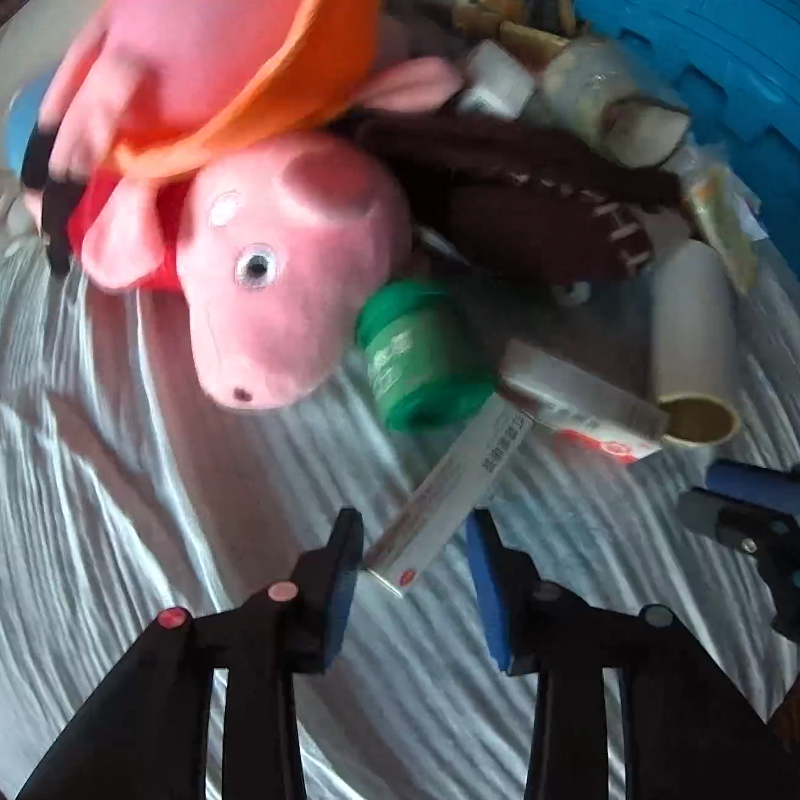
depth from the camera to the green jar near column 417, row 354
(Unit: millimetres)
102 mm.
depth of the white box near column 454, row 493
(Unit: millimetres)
110 mm.
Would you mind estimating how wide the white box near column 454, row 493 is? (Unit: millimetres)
17 mm.
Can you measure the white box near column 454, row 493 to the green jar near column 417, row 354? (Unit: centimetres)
4 cm.
